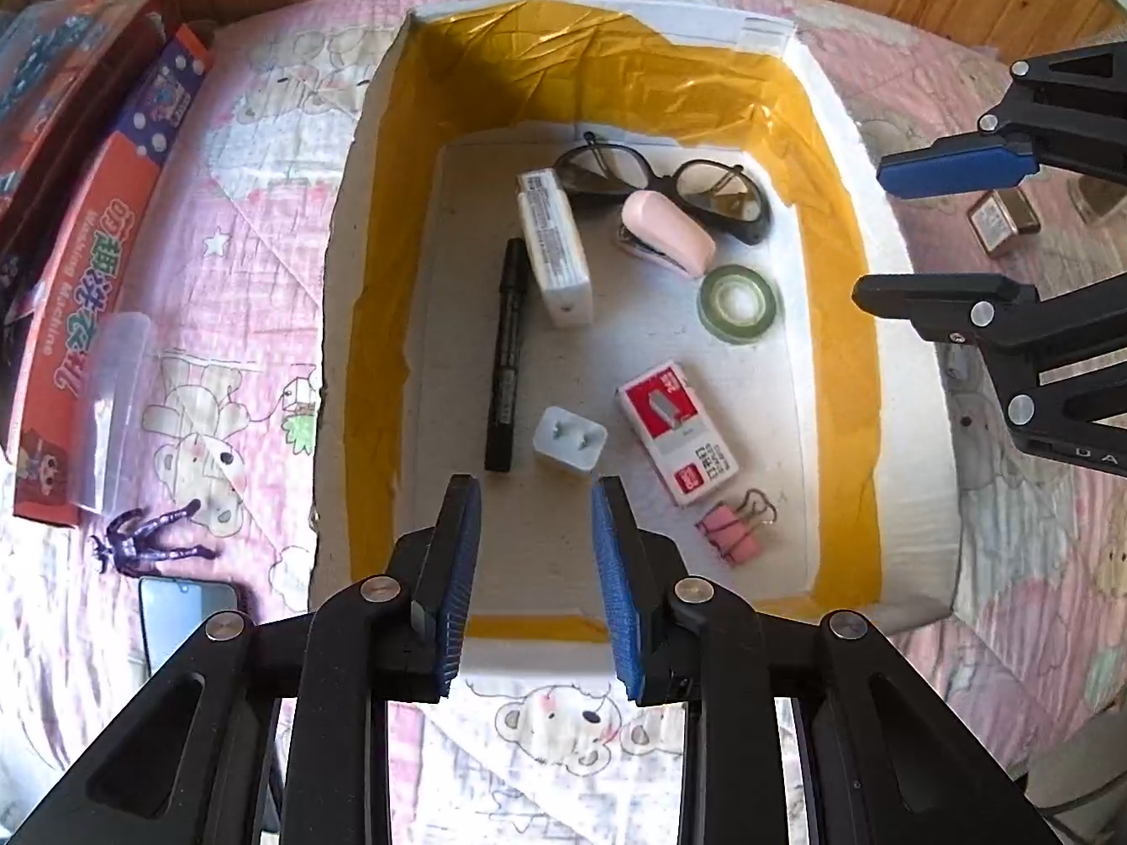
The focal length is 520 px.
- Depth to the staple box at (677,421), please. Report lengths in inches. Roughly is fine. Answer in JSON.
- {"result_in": 10}
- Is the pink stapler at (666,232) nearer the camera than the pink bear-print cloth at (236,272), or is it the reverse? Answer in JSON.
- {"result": "pink stapler"}
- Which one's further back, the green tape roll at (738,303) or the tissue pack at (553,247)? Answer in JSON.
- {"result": "green tape roll"}
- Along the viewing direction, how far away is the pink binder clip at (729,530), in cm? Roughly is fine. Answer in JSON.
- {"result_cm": 25}
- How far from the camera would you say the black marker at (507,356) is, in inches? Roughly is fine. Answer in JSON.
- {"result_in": 11}
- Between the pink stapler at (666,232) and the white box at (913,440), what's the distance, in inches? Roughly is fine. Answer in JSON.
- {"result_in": 7}
